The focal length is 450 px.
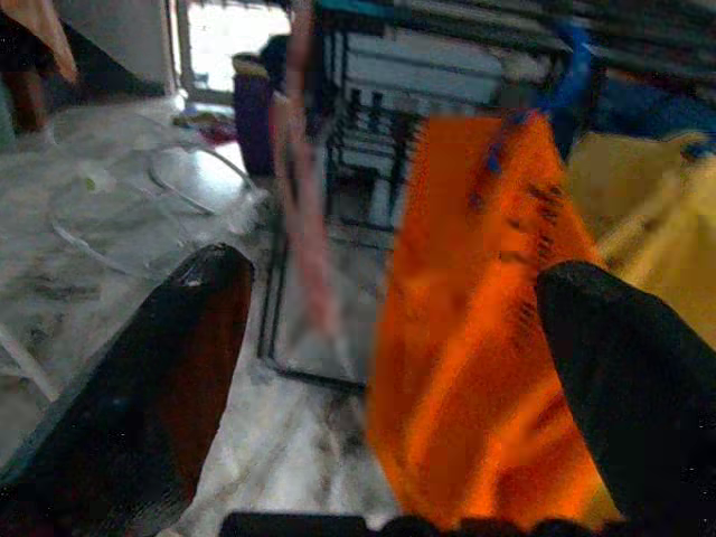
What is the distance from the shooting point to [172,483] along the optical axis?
0.068 meters

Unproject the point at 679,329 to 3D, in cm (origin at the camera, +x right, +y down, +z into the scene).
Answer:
(4.9, 1.0, 7.0)

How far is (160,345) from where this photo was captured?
64mm

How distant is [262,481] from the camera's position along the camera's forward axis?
85.1 centimetres

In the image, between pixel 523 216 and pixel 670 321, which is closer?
pixel 670 321

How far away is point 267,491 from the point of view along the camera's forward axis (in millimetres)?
837

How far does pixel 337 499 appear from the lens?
0.843 metres

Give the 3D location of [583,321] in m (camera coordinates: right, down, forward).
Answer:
(0.041, 0.010, 0.083)

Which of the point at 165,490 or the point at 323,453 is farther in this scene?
the point at 323,453

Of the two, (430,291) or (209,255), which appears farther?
(430,291)

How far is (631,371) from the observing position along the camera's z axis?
71 mm

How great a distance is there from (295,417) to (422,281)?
2.049ft

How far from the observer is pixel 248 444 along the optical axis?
35.67 inches

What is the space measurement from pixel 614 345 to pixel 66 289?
1.366 m

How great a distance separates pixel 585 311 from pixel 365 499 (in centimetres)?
88.0

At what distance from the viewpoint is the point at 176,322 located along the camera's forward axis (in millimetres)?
68

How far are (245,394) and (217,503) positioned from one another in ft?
0.780

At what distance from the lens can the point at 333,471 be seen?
2.904 ft

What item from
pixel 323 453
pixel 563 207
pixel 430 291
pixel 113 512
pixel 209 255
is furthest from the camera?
pixel 323 453

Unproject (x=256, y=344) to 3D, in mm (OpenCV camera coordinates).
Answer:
(-254, 193, 1120)

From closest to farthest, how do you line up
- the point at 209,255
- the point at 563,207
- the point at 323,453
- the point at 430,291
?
1. the point at 209,255
2. the point at 563,207
3. the point at 430,291
4. the point at 323,453
